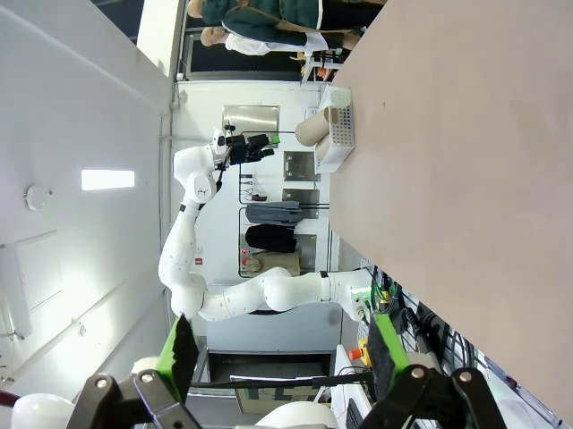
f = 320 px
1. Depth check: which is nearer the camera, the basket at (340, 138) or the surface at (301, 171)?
the basket at (340, 138)
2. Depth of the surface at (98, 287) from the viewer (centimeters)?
242.6 centimeters
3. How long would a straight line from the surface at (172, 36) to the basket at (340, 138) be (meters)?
3.755 meters
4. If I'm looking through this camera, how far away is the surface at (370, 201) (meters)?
0.763 meters
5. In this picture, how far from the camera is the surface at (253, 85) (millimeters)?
4041 millimeters
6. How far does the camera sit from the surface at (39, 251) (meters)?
1.698 meters
